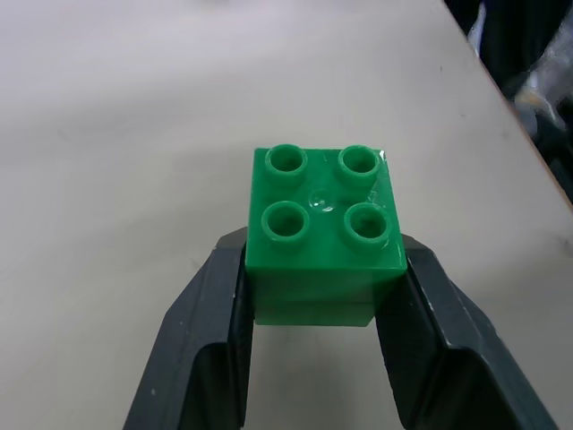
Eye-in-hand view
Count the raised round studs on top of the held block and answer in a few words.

Four studs

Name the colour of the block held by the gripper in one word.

Green

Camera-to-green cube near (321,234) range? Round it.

0.07 m or so.

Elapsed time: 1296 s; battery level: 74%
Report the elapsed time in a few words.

1296 s

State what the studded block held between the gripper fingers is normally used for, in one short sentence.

It is a toy brick used for building things by snapping bricks together.

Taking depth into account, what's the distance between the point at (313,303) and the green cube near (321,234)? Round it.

It's about 0.02 m.

